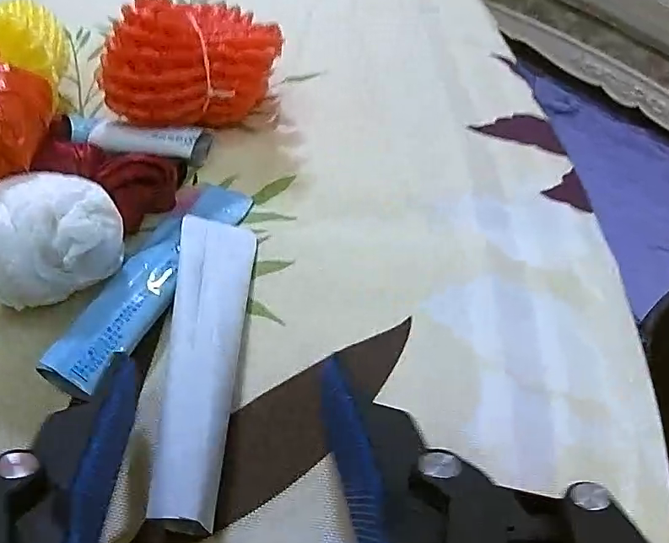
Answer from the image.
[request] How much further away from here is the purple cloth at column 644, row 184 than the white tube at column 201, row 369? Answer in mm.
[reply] Roughly 1102 millimetres
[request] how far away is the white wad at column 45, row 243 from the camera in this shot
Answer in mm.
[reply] Roughly 116 millimetres
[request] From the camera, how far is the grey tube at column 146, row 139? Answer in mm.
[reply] Roughly 171 millimetres
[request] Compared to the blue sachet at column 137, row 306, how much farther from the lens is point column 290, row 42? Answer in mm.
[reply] Roughly 118 millimetres
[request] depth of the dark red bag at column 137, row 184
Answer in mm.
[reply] Roughly 151 millimetres
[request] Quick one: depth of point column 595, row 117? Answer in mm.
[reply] Roughly 1382 millimetres
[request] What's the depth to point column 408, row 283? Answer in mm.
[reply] Roughly 159 millimetres
